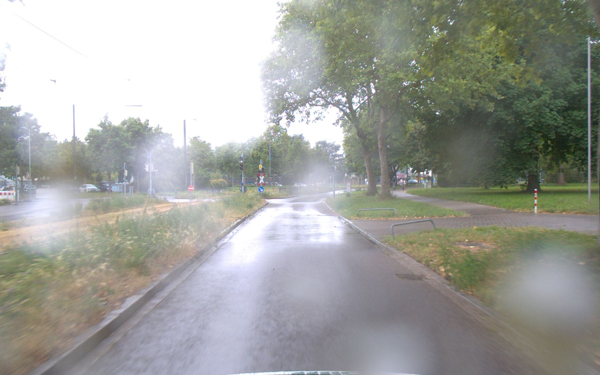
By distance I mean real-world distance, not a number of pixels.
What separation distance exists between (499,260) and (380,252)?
306 centimetres

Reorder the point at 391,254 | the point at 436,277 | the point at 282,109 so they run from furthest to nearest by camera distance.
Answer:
the point at 282,109
the point at 391,254
the point at 436,277

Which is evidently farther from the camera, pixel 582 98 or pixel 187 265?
pixel 582 98

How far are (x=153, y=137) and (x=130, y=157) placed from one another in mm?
8560

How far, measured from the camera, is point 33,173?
54.3 metres

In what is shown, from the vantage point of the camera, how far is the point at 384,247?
1256cm

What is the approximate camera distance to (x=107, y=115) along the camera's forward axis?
63.4m

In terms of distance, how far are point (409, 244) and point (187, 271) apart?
5661 mm

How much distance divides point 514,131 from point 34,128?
49.2m

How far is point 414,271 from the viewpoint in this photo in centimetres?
908

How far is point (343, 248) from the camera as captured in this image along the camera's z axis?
39.7ft

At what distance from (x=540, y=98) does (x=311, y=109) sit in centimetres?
1683

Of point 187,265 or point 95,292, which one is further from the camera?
point 187,265

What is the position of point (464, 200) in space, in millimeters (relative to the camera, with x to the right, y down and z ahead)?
(9145, 871, 28882)

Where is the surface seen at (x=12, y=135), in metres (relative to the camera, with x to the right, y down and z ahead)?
(-21.95, -3.52, 37.92)

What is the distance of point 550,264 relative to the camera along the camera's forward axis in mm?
8114

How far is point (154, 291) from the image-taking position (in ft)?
22.5

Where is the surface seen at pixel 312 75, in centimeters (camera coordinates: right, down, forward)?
(55, -766, 3722)

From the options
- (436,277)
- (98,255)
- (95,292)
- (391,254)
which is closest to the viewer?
(95,292)

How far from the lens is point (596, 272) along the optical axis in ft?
23.9

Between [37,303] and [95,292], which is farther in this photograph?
[95,292]

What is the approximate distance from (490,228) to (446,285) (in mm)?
7222

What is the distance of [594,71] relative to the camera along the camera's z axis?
110 feet
